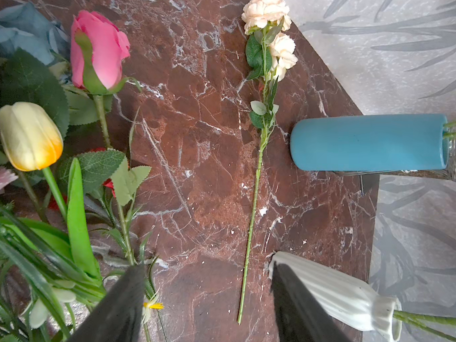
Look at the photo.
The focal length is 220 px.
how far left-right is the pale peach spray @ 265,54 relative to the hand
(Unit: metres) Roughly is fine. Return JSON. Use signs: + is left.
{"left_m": -0.09}

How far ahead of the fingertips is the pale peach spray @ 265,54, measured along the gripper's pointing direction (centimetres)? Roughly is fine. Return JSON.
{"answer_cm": 34}

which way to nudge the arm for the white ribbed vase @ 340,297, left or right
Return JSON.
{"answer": "right"}

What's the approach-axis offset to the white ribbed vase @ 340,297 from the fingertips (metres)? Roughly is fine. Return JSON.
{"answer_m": 0.13}

